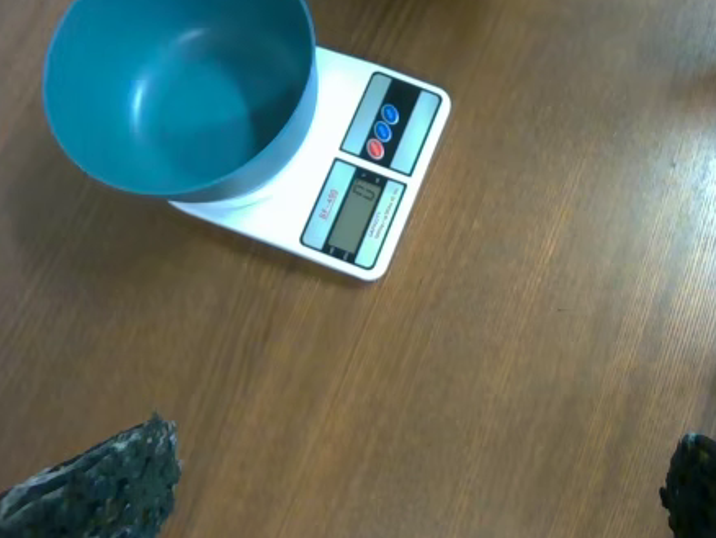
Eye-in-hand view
lateral offset of the white scale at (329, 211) from the gripper fingers? Give it in centimeters.

Left: 7.2 cm.

The white scale — how far ahead of the fingertips along the approach axis? Give it in centimeters.

28.4 cm.

